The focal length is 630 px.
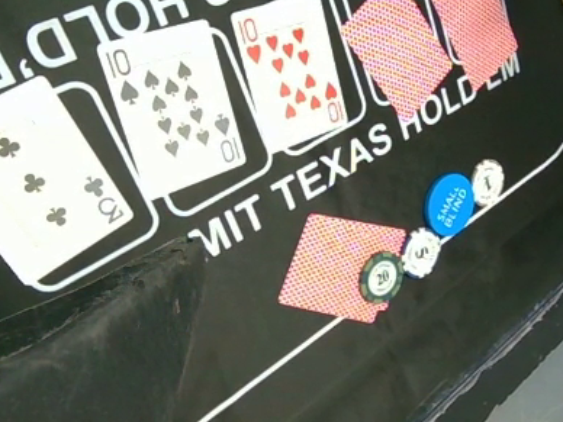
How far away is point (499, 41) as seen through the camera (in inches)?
18.92

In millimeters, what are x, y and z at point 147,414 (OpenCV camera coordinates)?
(-24, 38, 125)

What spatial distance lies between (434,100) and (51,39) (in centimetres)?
26.1

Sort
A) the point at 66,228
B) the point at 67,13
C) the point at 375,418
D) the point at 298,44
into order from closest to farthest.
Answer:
the point at 67,13, the point at 66,228, the point at 298,44, the point at 375,418

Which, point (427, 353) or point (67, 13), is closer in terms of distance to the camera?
point (67, 13)

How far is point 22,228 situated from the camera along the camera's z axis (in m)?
0.34

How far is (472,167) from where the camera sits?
0.49 metres

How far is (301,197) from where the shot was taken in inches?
16.43

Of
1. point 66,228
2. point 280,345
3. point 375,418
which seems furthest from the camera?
point 375,418

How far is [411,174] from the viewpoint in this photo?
1.510ft

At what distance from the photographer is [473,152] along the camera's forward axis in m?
0.49

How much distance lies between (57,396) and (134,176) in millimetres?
276

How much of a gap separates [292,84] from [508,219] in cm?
24.7

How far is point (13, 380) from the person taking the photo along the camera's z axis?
0.277 feet

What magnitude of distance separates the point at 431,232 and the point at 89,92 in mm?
267

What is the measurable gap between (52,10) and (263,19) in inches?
4.49

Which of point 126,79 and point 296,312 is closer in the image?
point 126,79

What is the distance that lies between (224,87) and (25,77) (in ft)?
0.34

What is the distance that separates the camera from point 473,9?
45.9cm

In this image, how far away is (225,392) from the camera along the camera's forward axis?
0.42 m

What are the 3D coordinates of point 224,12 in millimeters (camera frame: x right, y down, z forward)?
(-32, -114, 367)

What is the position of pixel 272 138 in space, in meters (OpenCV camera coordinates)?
(-0.004, -0.046, 0.398)
